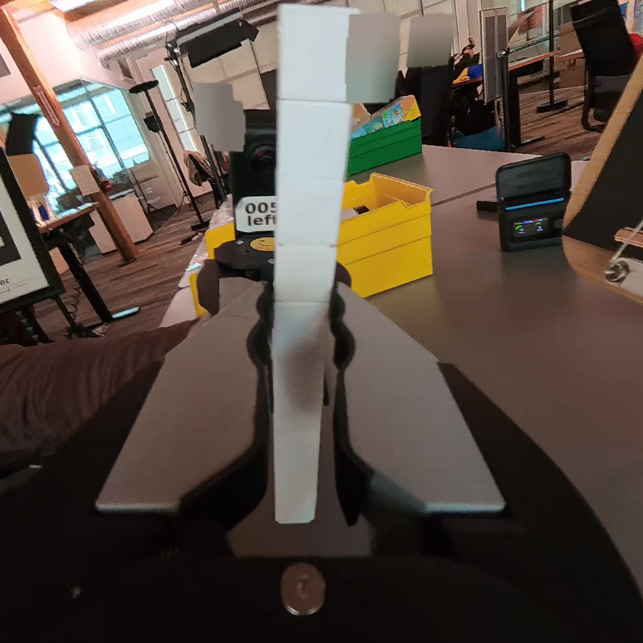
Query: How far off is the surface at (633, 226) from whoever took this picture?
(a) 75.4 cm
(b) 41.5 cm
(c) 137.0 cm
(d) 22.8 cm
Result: d
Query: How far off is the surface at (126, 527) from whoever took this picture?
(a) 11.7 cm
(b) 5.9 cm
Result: b
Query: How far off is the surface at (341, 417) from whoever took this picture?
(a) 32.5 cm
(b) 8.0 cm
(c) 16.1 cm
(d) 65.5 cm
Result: b
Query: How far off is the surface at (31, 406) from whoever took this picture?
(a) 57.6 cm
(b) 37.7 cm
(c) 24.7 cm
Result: b
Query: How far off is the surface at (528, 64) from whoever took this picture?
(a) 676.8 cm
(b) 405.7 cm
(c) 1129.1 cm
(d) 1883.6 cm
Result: b
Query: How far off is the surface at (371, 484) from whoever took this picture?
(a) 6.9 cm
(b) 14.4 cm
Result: a
